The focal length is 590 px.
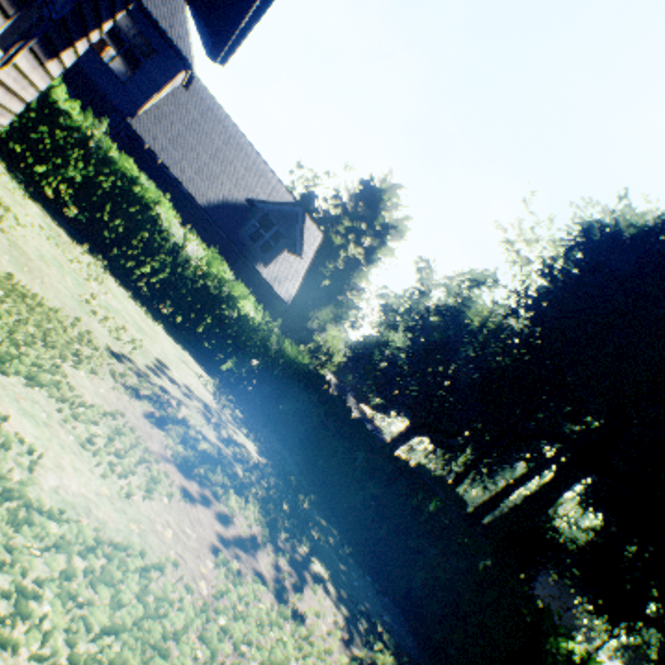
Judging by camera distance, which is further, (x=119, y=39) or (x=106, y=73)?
(x=119, y=39)

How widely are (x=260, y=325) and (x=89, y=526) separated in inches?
552

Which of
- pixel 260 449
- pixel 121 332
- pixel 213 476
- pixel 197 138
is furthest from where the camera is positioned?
pixel 197 138

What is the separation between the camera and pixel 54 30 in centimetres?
617

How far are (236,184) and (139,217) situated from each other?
11.5 meters

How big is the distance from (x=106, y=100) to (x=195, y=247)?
36.8ft

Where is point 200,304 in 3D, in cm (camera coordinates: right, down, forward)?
(-400, -80, 1727)

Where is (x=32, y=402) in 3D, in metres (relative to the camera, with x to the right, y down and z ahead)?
(-2.76, 0.65, 5.10)

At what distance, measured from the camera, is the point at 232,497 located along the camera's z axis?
8146 mm

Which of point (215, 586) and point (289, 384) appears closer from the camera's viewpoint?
point (215, 586)

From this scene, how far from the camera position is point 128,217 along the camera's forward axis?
1572 cm

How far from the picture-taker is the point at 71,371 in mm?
6795

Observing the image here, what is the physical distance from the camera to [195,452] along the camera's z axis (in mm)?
8431

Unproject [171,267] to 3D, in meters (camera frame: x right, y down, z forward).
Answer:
(-4.69, -1.83, 16.55)

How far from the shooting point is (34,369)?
577 cm

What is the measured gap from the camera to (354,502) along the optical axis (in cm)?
1649

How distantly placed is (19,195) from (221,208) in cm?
1443

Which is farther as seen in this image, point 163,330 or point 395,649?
point 163,330

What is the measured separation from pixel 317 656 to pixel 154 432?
348 cm

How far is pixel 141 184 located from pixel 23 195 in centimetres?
350

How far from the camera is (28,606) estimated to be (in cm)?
302

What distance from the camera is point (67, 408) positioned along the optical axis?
5.71 meters

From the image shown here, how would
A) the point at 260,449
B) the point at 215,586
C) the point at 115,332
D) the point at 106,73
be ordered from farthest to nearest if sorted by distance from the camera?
the point at 106,73 → the point at 260,449 → the point at 115,332 → the point at 215,586
